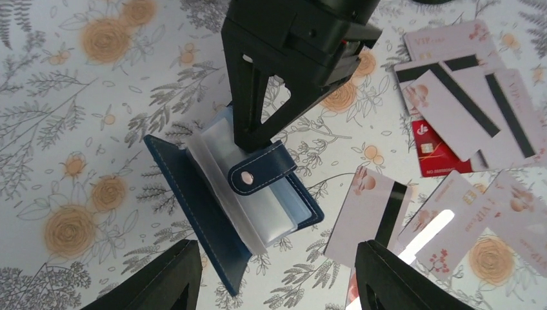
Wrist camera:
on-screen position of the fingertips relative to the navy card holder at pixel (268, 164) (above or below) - below
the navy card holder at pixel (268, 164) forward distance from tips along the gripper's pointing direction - 8.5 cm
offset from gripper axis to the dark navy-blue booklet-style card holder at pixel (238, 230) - 2.8 cm left and 5.9 cm down
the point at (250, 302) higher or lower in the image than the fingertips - lower
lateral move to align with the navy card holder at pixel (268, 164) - 0.7 cm left
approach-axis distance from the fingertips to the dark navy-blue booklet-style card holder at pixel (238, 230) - 8.2 cm
